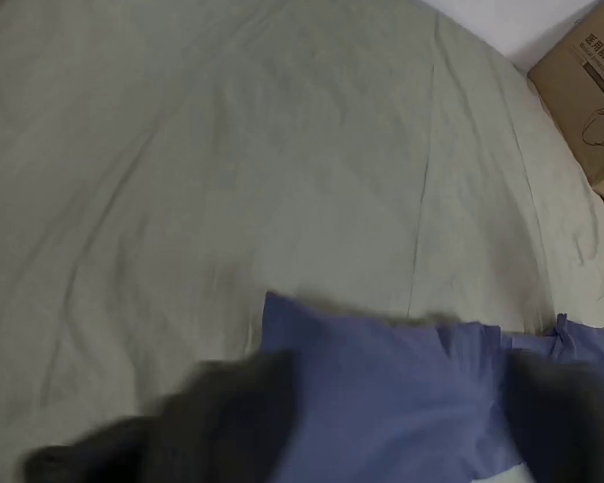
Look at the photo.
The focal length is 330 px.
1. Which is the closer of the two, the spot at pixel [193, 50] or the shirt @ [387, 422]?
shirt @ [387, 422]
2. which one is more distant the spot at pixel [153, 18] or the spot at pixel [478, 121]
spot at pixel [478, 121]
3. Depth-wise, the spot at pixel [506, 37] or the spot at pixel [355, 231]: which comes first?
spot at pixel [355, 231]
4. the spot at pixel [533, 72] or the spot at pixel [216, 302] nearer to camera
spot at pixel [216, 302]
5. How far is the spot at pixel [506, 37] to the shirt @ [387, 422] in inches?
48.8
